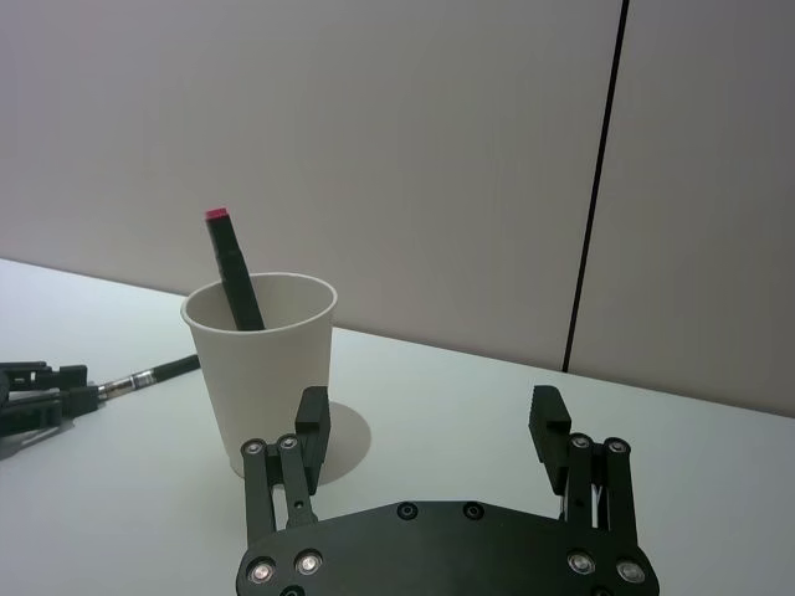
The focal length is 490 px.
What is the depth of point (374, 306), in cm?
48.3
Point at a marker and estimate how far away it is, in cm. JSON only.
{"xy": [241, 298], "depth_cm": 30.4}
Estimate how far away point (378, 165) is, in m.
0.427
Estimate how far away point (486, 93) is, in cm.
37.2
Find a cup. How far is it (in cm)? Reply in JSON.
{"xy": [257, 373], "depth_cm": 25.6}
